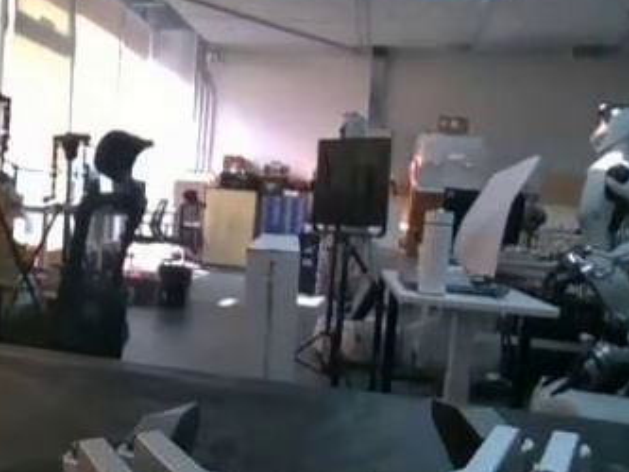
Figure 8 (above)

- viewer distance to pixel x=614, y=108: 283 cm
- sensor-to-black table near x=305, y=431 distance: 53 cm
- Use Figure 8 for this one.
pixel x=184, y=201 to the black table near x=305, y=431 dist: 777 cm
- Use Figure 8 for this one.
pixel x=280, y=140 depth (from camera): 799 cm
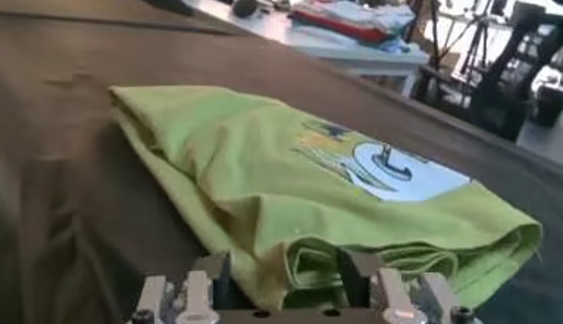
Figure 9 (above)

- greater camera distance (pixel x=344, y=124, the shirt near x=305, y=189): pixel x=344, y=124
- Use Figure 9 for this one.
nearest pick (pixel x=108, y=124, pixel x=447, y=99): pixel x=108, y=124
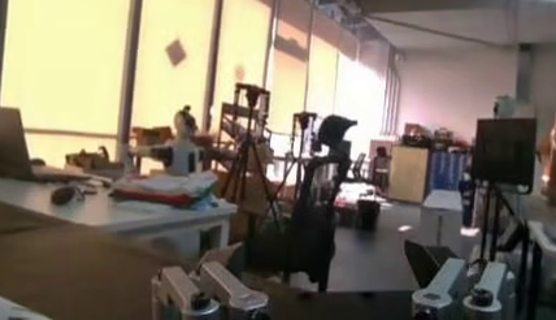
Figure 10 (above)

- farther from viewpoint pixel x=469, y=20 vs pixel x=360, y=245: pixel x=469, y=20
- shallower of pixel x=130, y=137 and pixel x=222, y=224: pixel x=222, y=224
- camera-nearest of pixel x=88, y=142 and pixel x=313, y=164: pixel x=313, y=164
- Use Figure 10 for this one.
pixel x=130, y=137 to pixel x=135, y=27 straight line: 116 cm
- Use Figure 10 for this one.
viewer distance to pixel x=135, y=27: 456 cm
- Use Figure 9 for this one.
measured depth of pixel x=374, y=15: 123 cm
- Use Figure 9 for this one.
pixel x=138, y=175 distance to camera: 33 cm
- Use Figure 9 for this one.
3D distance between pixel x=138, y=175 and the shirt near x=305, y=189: 12 cm
